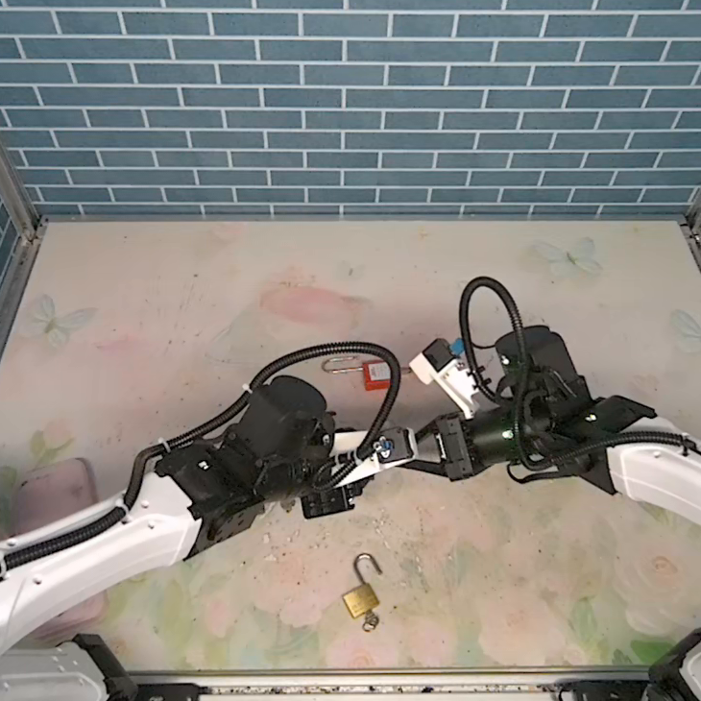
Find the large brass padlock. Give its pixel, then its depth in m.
(361, 601), 0.839 m
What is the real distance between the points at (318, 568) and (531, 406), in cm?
35.9
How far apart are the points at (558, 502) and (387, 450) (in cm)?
35.5
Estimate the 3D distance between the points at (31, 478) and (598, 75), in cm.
97.3
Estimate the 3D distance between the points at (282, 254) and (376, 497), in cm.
45.7
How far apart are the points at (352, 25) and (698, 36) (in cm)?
49.6
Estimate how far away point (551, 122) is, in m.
1.123
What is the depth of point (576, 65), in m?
1.040
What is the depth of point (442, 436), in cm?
75.4
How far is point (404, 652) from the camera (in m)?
0.800
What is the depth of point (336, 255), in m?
1.204
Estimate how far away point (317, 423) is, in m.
0.646
